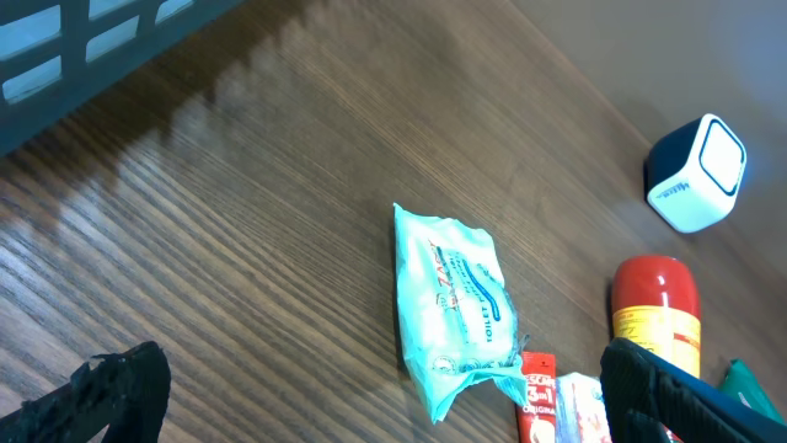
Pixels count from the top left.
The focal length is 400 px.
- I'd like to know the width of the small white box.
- 14.0 centimetres
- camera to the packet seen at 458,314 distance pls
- 20.9 centimetres
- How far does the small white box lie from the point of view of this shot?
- 46.6 centimetres
